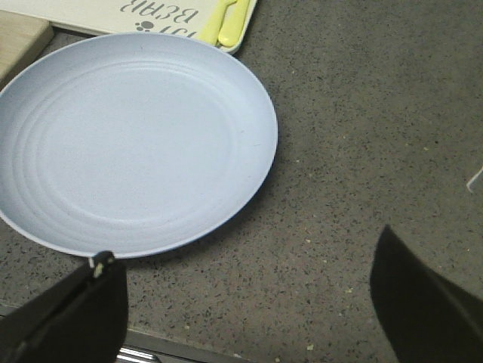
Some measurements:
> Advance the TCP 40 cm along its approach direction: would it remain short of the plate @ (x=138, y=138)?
No.
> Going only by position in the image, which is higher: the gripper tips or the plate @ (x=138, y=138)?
The plate @ (x=138, y=138).
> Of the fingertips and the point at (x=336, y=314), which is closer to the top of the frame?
The fingertips.
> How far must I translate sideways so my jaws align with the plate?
Left by 9.1 cm.
